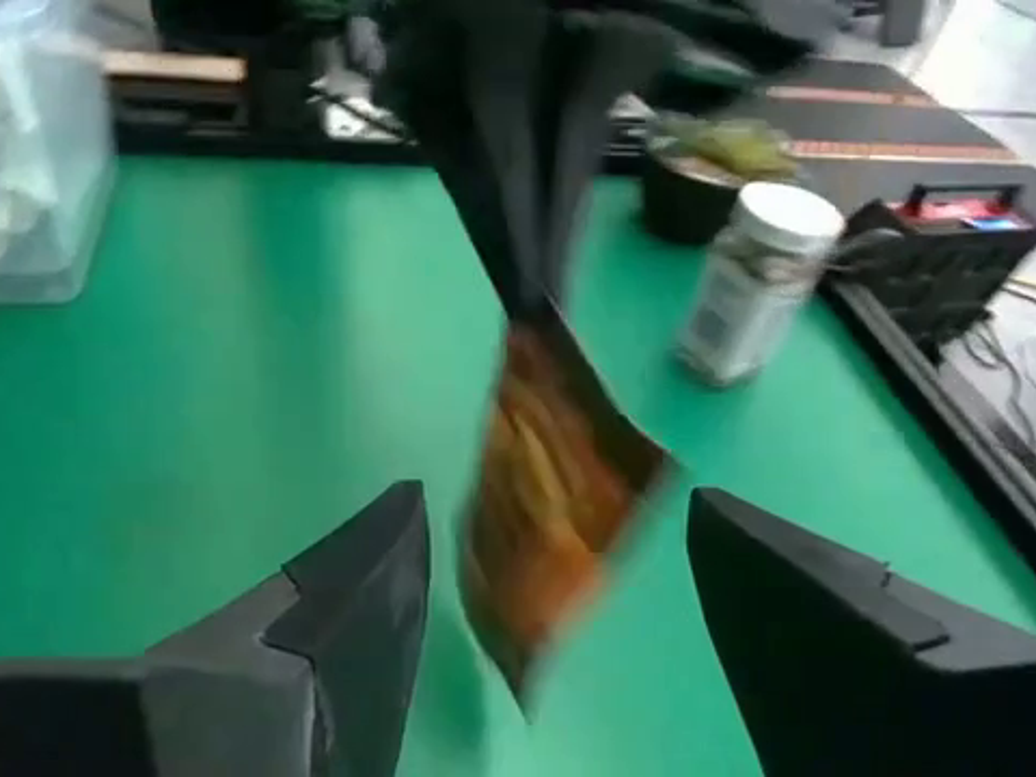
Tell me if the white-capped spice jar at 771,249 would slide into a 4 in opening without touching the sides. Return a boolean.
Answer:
True
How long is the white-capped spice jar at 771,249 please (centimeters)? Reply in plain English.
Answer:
In the real world, the longest dimension of the white-capped spice jar at 771,249 is about 11.4 cm.
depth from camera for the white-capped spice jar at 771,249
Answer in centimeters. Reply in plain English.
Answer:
The white-capped spice jar at 771,249 lies at roughly 35.0 cm from the camera.
